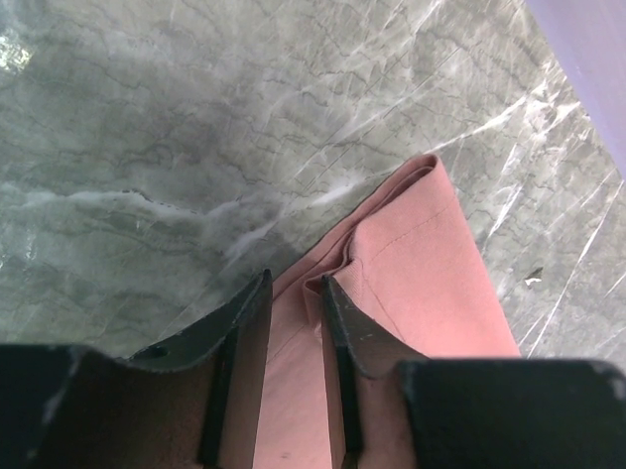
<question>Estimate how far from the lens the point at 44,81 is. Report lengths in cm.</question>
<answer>~10.4 centimetres</answer>
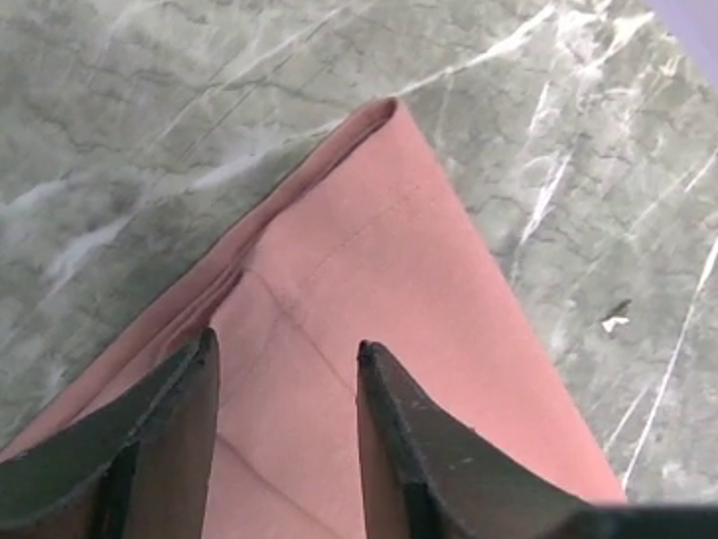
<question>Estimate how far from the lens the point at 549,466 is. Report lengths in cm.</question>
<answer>~27.4 centimetres</answer>
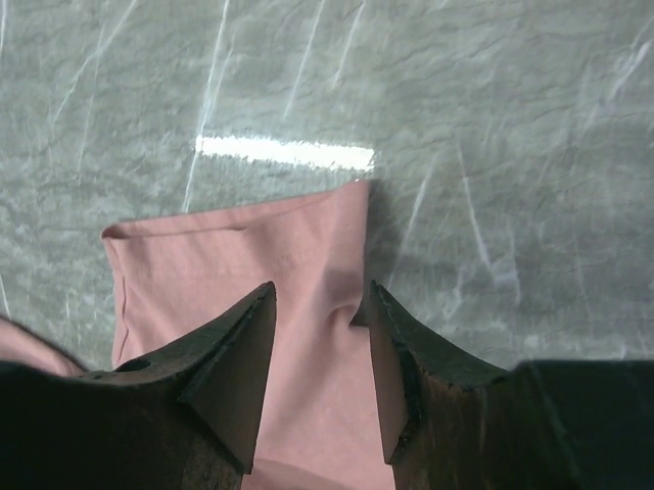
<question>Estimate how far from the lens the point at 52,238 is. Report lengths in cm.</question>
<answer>~25.3 centimetres</answer>
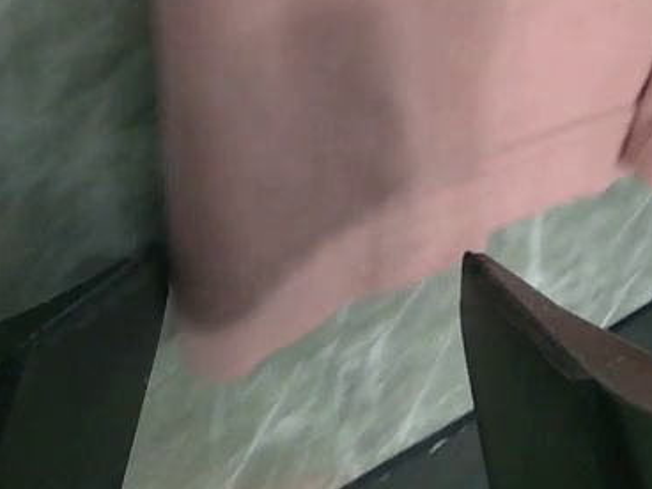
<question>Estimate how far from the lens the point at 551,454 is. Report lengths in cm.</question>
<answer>~8.7 centimetres</answer>
